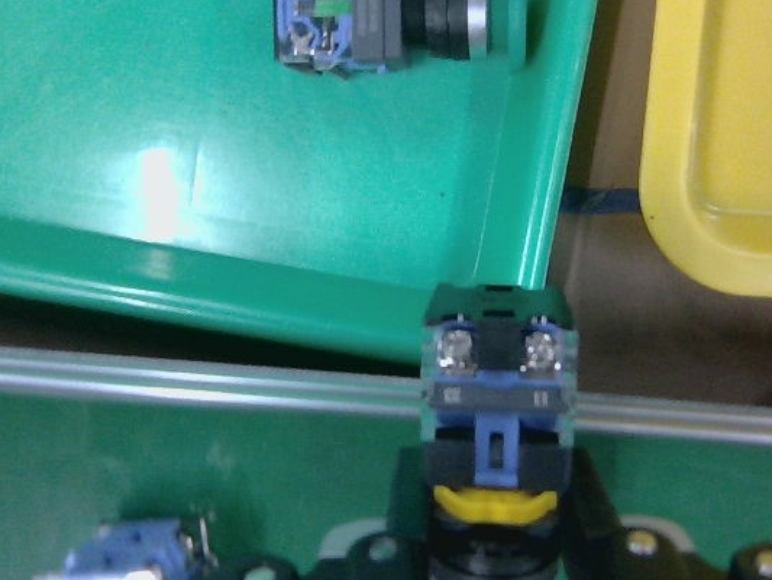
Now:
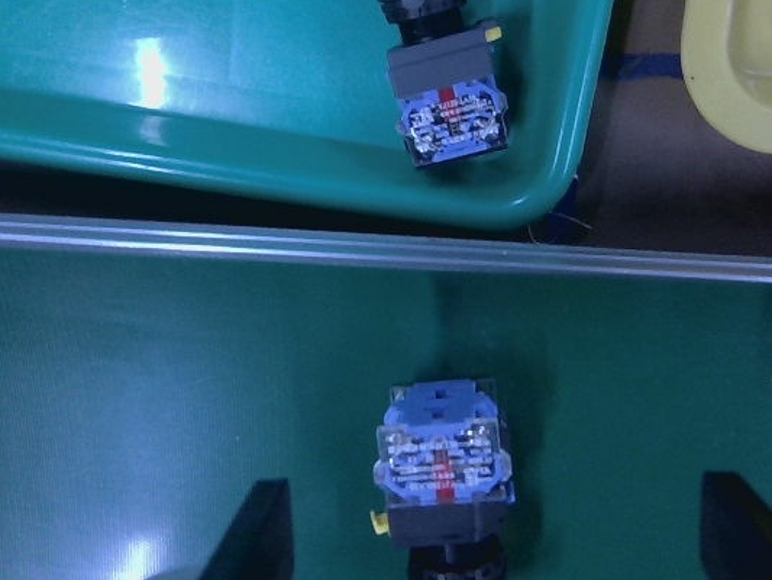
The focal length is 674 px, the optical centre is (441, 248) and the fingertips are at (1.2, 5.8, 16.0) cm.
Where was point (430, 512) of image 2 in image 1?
out of view
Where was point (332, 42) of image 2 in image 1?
[296, 172]
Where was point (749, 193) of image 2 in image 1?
[722, 330]
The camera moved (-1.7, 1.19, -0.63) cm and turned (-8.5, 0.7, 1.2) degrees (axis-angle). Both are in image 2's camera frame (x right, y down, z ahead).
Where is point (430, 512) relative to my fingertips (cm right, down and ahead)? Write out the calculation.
Match in image 1: out of view, so can't triangulate
Depth by eye ≈ 18.5 cm
Right of the camera = (x - centre x) × depth / focal length = (430 - 441) × 18.5 / 674 = -0.3 cm
Down from the camera = (y - centre y) × depth / focal length = (512 - 248) × 18.5 / 674 = 7.2 cm
From the fingertips = (right, down, depth) - fingertips = (-0.3, 7.2, 18.5) - (1.2, 5.8, 16.0) = (-1.5, 1.4, 2.5) cm
Between the fingers? no
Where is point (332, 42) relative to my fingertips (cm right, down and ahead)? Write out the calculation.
Match in image 1: (296, 172)
Lens distortion: small
Corrected for the turn = (296, 172) rotated by (8.5, -0.7, -1.2) degrees = (280, 71)
Shift in x = 280 - 332 = -52 px
Pixels from centre = 280 - 441 = -161 px
Depth = (focal length × move right - pixels from centre × move ahead) / shift = (674 × (-1.7) - (-161) × (-0.63)) / (-52) = (-1145.8 - 101.43) / (-52) = -1247.23 / (-52) = 24.0 cm
Right of the camera = (x - centre x) × depth / focal length = (332 - 441) × 24.0 / 674 = -3.9 cm
Down from the camera = (y - centre y) × depth / focal length = (42 - 248) × 24.0 / 674 = -7.3 cm
From the fingertips = (right, down, depth) - fingertips = (-3.9, -7.3, 24.0) - (1.2, 5.8, 16.0) = (-5.1, -13.1, 8.0) cm
Between the fingers? no
